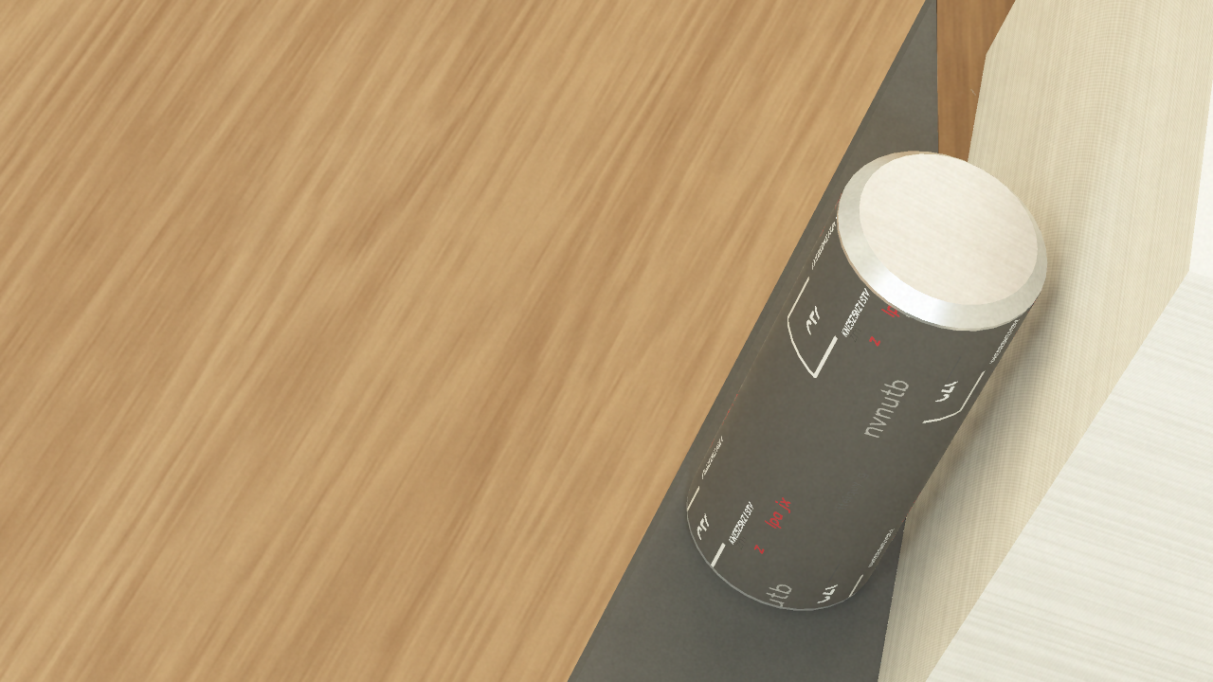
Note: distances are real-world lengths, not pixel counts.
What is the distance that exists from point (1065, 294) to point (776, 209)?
1.28m

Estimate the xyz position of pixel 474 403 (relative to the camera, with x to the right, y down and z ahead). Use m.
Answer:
(-0.068, 0.033, 2.148)

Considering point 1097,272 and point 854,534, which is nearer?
point 1097,272

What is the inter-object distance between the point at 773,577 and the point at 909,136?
0.587 ft

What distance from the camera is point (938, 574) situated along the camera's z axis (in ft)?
3.42

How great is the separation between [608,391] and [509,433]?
0.213 feet

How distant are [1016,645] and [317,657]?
1.06 meters

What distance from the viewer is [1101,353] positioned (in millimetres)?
941

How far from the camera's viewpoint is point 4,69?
2.19 m

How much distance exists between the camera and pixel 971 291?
0.98m

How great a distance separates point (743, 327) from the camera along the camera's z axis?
2228 mm

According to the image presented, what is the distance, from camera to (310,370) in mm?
2131

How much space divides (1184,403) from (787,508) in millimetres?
153

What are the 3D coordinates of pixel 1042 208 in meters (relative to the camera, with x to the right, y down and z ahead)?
(0.111, -0.034, 1.061)

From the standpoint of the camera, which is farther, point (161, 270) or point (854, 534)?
point (161, 270)

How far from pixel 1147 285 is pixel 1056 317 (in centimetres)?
8.5

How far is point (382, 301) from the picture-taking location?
217.0 cm

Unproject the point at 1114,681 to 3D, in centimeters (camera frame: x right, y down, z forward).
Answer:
(12.3, 8.2, 100.1)

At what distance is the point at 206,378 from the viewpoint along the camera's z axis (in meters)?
2.11

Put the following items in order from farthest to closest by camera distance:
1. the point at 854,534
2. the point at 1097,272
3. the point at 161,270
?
1. the point at 161,270
2. the point at 854,534
3. the point at 1097,272

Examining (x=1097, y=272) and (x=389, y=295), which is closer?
(x=1097, y=272)

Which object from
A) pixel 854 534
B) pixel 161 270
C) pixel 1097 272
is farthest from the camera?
pixel 161 270

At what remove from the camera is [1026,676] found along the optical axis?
3.301 ft
